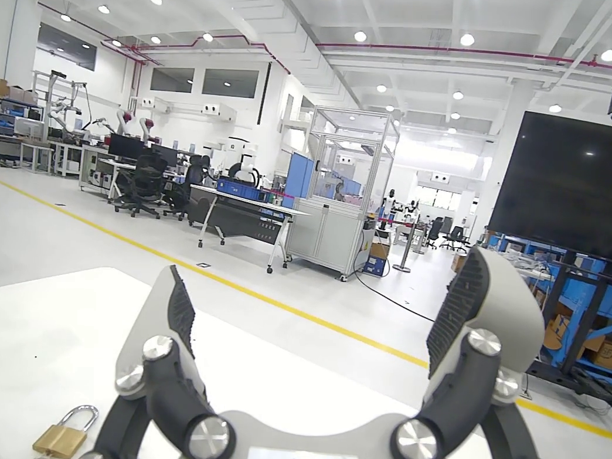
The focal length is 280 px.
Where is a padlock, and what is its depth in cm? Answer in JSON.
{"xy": [61, 441], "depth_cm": 30.5}
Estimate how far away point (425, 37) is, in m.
4.97
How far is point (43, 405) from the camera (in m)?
0.35
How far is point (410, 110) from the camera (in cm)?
677.9
